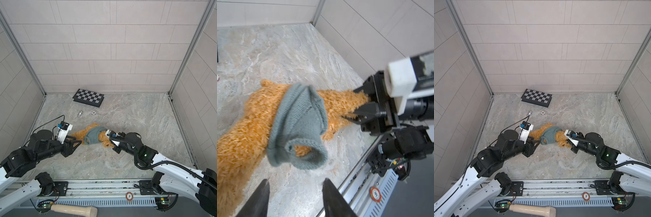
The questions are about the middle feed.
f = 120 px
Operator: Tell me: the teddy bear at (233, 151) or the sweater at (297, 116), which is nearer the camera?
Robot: Looks like the teddy bear.
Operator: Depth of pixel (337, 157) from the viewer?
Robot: I'd estimate 42.2 centimetres.
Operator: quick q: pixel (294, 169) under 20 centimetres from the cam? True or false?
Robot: False
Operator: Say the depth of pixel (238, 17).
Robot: It's 48.5 centimetres away.
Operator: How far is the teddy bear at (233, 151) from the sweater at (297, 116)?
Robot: Estimated: 8.2 centimetres.
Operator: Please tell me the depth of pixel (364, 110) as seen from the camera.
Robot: Roughly 22.2 centimetres.
